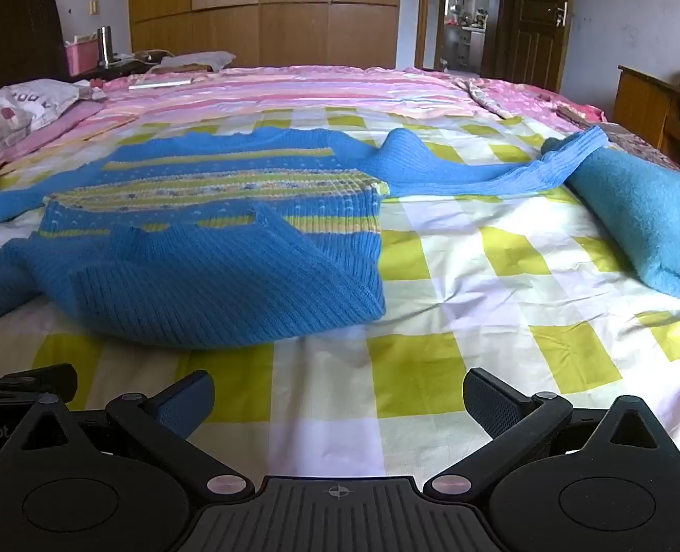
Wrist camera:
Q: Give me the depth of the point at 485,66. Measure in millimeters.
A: ~3465mm.
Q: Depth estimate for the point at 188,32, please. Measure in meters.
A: ~1.847m.
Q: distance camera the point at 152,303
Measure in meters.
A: ~0.190m.
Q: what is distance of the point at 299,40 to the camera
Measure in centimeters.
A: ~196.9cm.
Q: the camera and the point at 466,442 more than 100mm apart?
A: Yes.
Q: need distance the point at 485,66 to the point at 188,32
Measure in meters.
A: ~3.049m.
